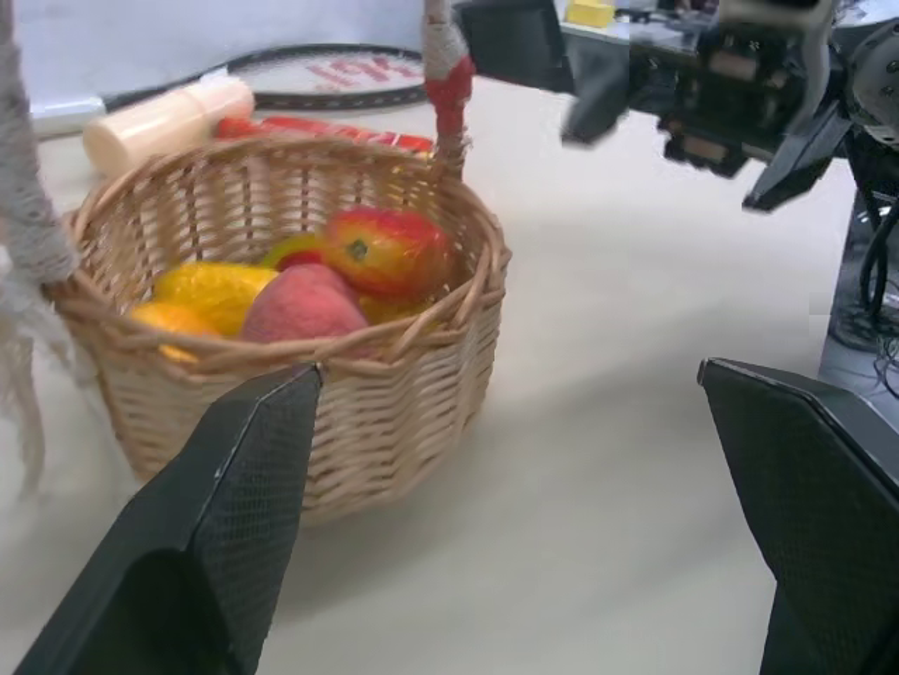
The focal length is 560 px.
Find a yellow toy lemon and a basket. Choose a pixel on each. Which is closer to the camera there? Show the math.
Yellow toy lemon: at (219, 291), depth: about 29.5 cm
Basket: at (398, 404), depth: about 20.5 cm
Comparison: 20.5 < 29.5
Answer: basket
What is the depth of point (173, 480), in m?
0.063
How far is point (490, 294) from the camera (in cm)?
23.0
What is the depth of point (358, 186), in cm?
32.2
